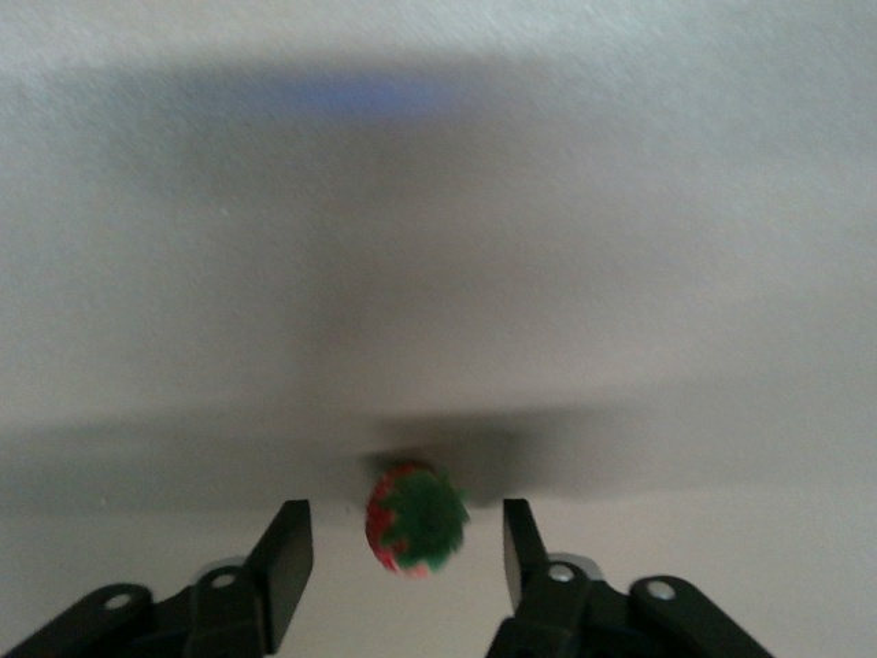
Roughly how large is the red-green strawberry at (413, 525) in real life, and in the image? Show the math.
Actual size ≈ 3.1 cm
Endpoints: (401, 572), (430, 468)
Apparent size = √((430 − 401)² + (572 − 468)²) = 108 px
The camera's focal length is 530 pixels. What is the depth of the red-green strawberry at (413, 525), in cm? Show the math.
Distance from the camera = focal length × actual size ÷ apparent size = 530 × 3.1 ÷ 108 = 15.2 cm
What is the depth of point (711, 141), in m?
0.127
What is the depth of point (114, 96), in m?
0.126
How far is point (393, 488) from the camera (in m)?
0.158
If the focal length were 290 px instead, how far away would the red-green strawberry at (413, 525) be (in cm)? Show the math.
Distance from the camera = focal length × actual size ÷ apparent size = 290 × 3.1 ÷ 108 = 8.3 cm
